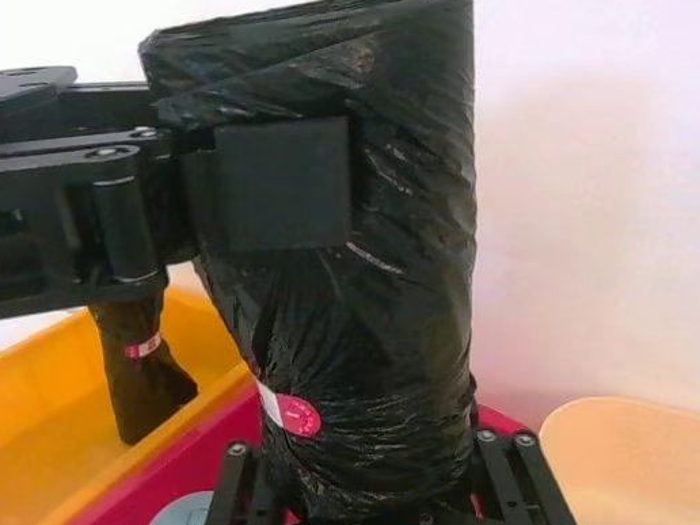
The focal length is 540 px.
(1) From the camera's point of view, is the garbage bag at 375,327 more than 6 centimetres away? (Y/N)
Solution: Y.
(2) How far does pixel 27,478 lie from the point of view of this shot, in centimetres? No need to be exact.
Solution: 38
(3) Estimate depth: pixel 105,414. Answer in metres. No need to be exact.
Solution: 0.44
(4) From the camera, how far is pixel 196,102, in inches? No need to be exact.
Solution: 3
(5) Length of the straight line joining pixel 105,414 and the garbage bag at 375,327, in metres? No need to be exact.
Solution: 0.42
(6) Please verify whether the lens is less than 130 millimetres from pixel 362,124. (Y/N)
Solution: Y.
